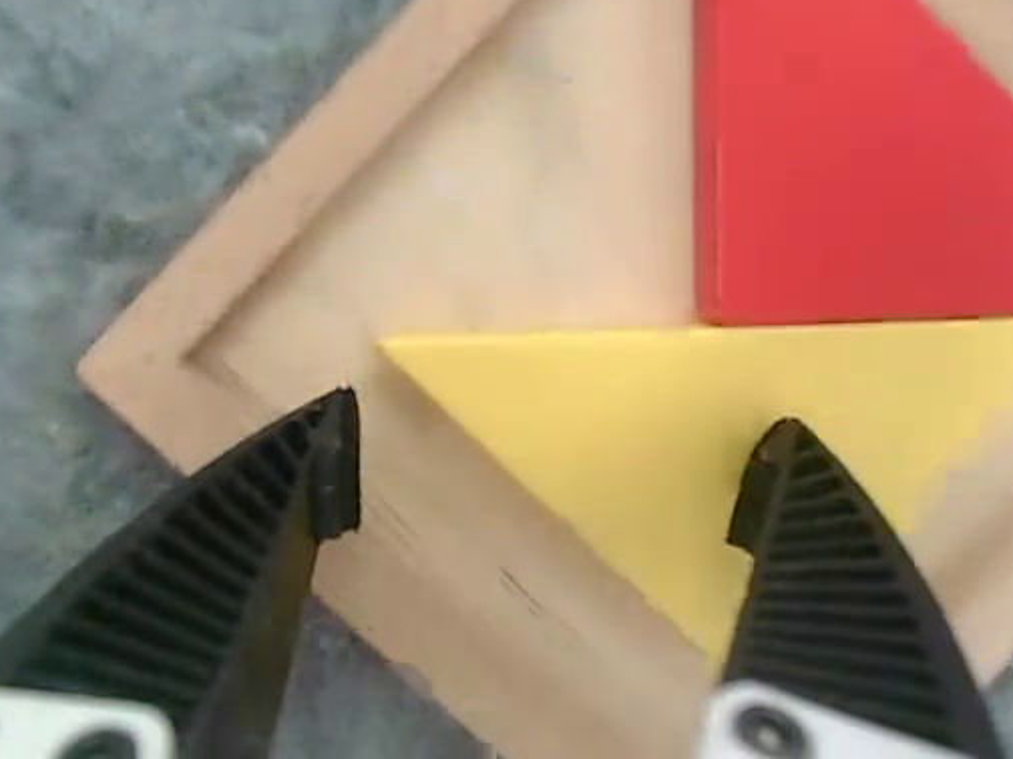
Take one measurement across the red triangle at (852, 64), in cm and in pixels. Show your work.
Physical size ≈ 3.9 cm
Edges: (696, 64), (979, 64)
Size in the image = 979 − 696 = 283 px
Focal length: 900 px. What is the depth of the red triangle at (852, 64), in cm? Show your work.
Distance = focal length × physical size / size in the image = 900 × 3.9 / 283 = 12.4 cm
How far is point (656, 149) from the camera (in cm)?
12.9
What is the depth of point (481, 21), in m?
0.127
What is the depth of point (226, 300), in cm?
12.5
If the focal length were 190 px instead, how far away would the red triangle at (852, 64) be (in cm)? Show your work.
Distance = focal length × physical size / size in the image = 190 × 3.9 / 283 = 2.6 cm
